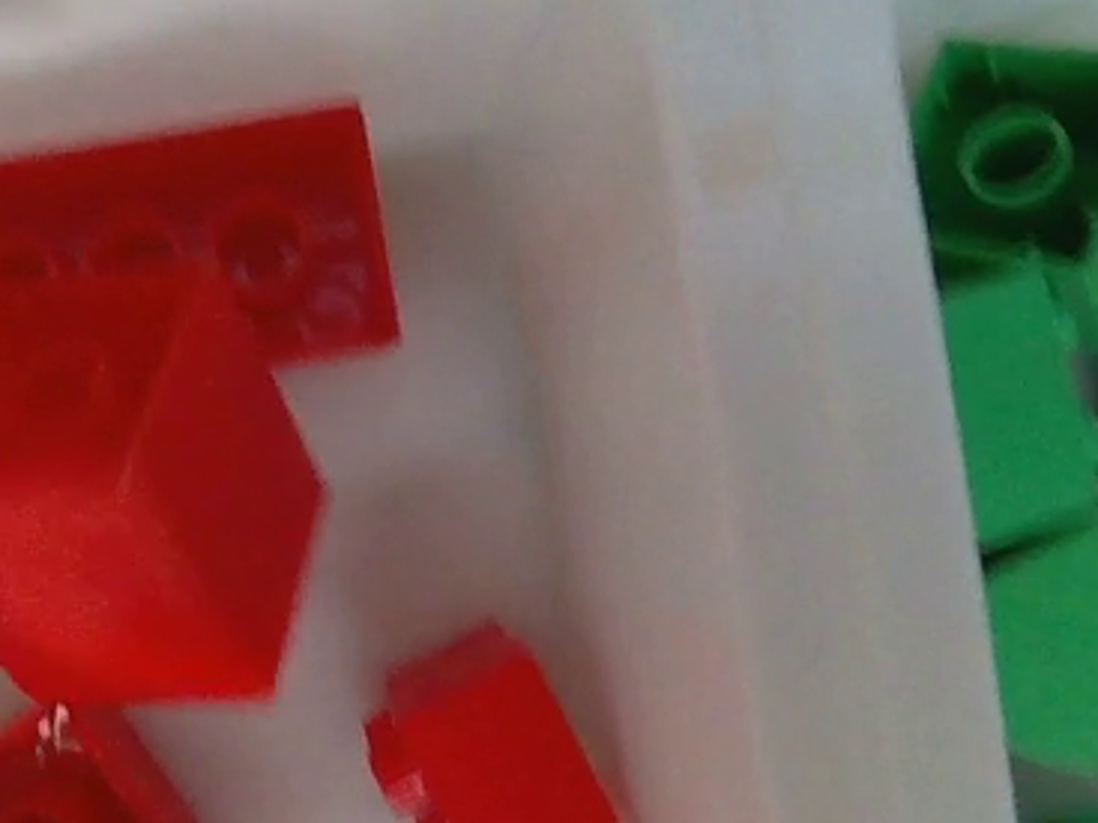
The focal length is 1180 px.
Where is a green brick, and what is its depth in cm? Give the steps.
Pixel: (1033, 441)
Opposite edges: (1005, 274), (1048, 530)
Size in the image = √((1048 - 1005)² + (530 - 274)²) = 260 px
True size ≈ 3.3 cm
Distance = focal length · true size / size in the image = 1180 · 3.3 / 260 = 15.0 cm
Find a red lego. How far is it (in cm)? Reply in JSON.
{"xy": [474, 746], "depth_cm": 14.5}
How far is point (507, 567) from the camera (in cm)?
17.6
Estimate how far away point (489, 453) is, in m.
0.18
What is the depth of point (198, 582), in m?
0.12
